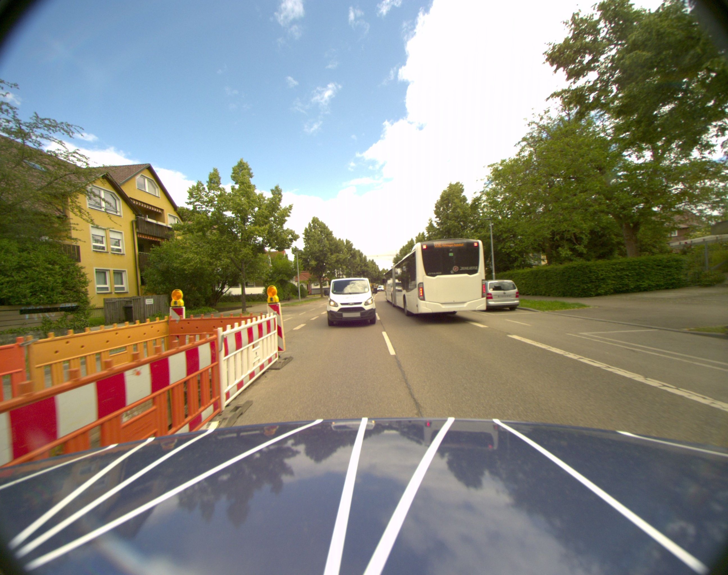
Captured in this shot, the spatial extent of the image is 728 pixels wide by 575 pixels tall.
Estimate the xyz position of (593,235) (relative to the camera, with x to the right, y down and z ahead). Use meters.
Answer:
(21.15, -5.06, 23.69)

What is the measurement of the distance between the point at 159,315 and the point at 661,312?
22898 millimetres

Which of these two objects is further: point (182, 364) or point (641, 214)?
point (641, 214)

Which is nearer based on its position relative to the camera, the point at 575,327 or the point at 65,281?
the point at 575,327

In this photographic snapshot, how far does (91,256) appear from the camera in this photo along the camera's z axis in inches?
641

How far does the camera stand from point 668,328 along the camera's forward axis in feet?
23.6

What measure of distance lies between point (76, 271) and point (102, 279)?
9.48 meters

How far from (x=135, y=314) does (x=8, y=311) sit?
5.95 m

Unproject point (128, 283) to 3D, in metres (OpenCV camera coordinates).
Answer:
(-17.26, -0.47, 18.62)

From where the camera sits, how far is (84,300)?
394 inches

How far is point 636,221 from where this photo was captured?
14706 mm

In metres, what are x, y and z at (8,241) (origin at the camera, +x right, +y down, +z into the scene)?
(-11.72, -1.61, 8.39)

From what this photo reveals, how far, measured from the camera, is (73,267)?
9880 millimetres

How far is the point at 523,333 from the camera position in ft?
25.9

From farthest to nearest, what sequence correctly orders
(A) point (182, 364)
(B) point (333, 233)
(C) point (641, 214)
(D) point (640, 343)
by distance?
1. (B) point (333, 233)
2. (C) point (641, 214)
3. (D) point (640, 343)
4. (A) point (182, 364)

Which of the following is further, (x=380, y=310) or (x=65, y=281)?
(x=380, y=310)

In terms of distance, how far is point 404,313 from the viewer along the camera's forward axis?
1464 cm

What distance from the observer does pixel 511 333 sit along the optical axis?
7.97 metres

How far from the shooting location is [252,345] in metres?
4.05

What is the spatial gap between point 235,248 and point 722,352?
1769cm

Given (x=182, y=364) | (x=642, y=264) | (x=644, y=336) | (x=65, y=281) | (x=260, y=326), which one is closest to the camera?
(x=182, y=364)

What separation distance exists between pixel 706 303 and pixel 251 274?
90.5ft

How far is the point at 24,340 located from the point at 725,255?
101 feet
